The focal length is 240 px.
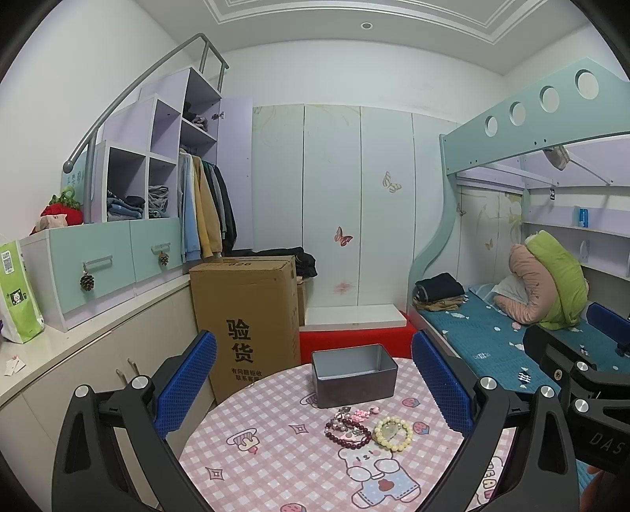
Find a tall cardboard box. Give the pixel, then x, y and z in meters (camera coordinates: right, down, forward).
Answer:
(246, 315), at (-0.300, 0.219, 1.001)

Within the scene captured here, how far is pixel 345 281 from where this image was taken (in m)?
1.74

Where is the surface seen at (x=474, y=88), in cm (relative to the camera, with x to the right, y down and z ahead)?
(143.1, -158.8, 141.2)

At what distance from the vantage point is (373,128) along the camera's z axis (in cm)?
152.7

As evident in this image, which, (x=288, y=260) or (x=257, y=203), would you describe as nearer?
(x=288, y=260)

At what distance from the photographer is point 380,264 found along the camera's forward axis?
5.601ft

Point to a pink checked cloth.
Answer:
(275, 464)

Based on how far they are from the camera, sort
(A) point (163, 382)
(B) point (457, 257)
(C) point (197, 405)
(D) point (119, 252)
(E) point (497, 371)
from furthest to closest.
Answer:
(B) point (457, 257)
(C) point (197, 405)
(E) point (497, 371)
(D) point (119, 252)
(A) point (163, 382)

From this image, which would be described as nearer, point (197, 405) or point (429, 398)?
point (429, 398)

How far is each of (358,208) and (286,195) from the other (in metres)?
0.51

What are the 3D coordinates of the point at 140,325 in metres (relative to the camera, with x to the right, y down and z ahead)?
(-0.600, 0.211, 0.656)

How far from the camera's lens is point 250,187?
155.3 centimetres

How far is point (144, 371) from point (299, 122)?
1719mm

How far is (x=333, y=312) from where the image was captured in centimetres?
166.5

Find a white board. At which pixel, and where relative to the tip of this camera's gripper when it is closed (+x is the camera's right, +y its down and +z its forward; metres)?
(354,317), offset (0.248, 0.310, 1.418)

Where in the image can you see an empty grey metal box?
(354, 374)

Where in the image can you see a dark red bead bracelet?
(348, 435)

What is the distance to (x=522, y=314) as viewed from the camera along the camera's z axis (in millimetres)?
1070

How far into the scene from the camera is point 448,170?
150.1cm

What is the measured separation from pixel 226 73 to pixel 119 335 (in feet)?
6.54

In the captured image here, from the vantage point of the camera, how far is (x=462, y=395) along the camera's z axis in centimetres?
6.3

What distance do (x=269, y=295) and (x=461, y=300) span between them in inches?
50.67

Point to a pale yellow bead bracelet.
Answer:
(393, 433)
